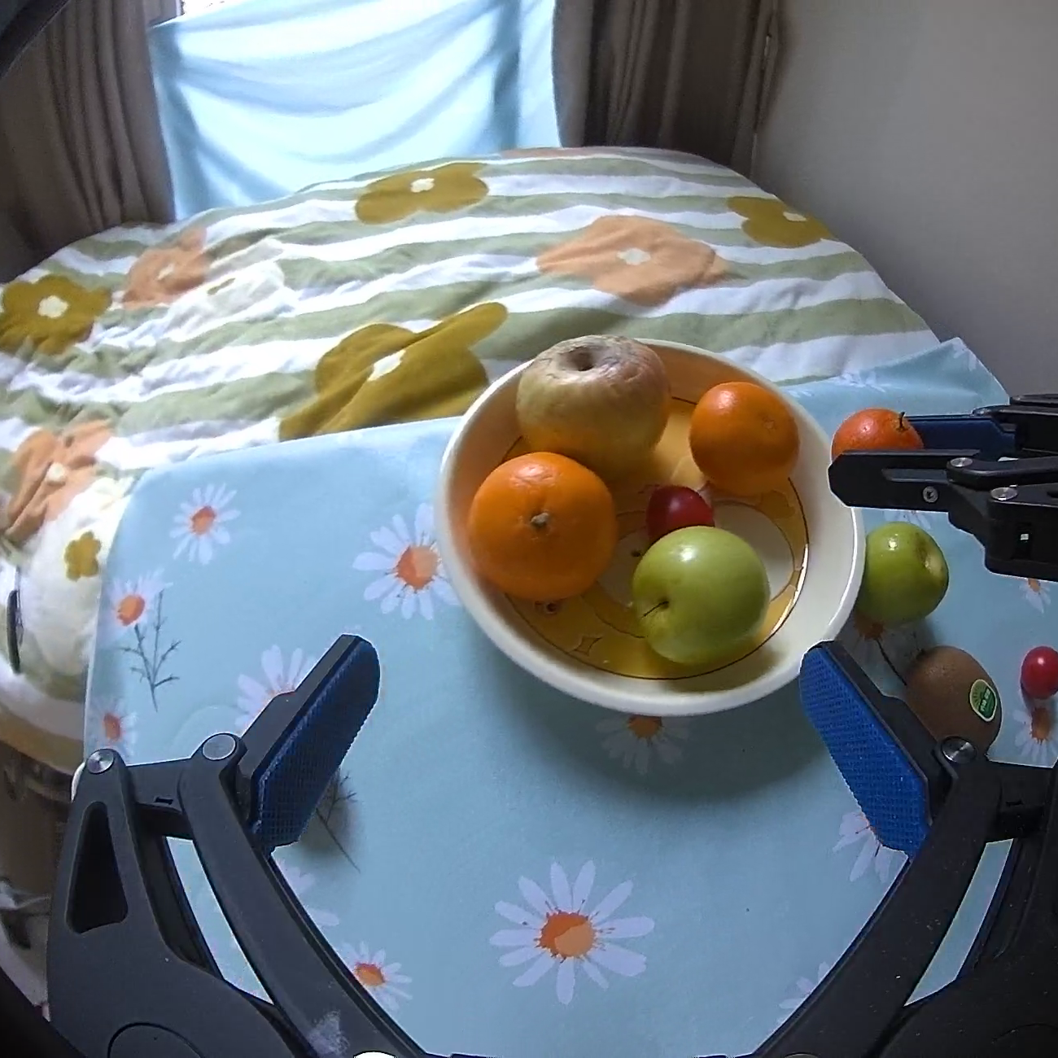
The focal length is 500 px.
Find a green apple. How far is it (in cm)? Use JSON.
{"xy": [701, 592], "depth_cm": 17.1}
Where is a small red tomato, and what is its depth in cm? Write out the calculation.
Position in the image: (674, 509)
Edge pixels: (645, 517), (706, 500)
Apparent size = √((706 − 645)² + (517 − 500)²) = 63 px
True size ≈ 2.9 cm
Depth = focal length × true size ÷ apparent size = 500 × 2.9 ÷ 63 = 23.0 cm
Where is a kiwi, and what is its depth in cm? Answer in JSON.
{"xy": [954, 696], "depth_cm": 17.1}
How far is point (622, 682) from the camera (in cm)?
18.9
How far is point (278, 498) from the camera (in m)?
0.241
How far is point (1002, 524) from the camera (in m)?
0.085
